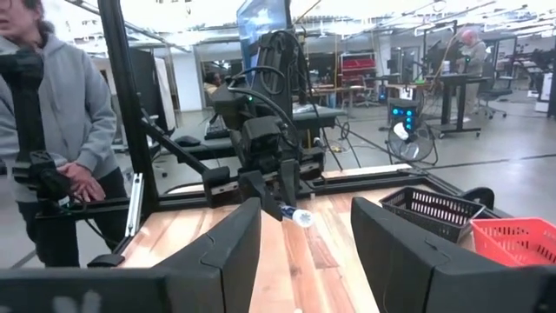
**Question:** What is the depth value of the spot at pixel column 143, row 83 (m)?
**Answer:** 3.53 meters

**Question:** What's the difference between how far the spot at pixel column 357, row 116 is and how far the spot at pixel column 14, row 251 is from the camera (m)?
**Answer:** 2.34 meters

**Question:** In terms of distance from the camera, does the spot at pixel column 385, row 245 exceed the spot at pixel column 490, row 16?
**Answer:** Nope

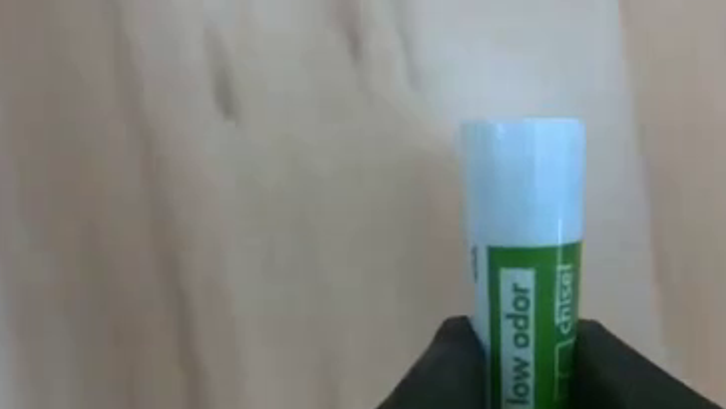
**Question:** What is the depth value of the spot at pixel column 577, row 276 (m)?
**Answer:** 0.09 meters

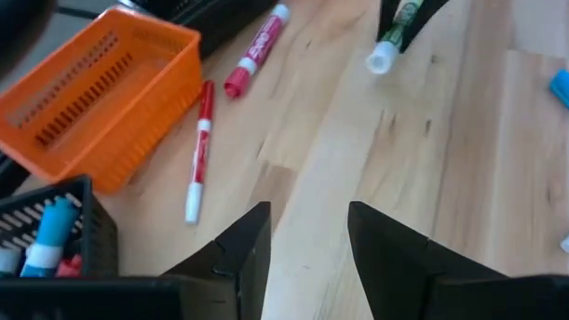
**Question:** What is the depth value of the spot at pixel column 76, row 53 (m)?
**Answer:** 0.27 meters

